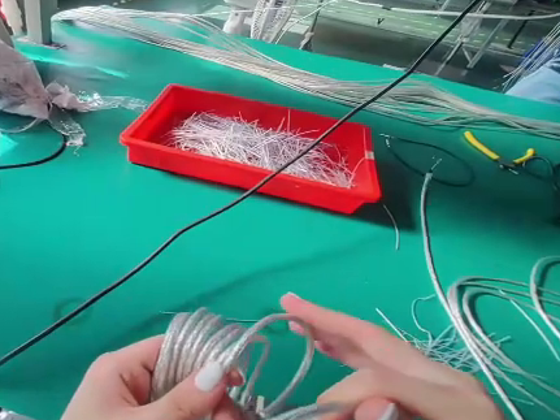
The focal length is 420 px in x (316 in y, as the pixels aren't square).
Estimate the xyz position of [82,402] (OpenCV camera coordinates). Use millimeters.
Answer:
(-97, 123, 210)

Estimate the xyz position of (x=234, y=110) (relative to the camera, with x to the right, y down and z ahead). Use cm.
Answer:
(-7.9, -22.7, 69.8)

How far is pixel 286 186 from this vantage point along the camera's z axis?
0.575m

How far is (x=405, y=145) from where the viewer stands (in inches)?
33.42

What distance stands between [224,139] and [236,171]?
0.100 m

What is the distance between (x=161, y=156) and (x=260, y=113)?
0.764 feet

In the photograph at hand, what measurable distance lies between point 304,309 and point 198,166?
1.190 ft

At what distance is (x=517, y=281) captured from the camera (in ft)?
2.072

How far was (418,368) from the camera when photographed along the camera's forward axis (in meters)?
0.229

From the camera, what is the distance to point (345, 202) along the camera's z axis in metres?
0.595

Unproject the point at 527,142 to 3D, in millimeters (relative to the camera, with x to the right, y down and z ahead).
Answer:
(523, -202, 1001)

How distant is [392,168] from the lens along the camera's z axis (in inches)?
30.42

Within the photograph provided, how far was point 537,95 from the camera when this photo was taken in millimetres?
1306

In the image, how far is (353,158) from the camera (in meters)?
0.743

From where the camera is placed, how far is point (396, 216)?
674 millimetres
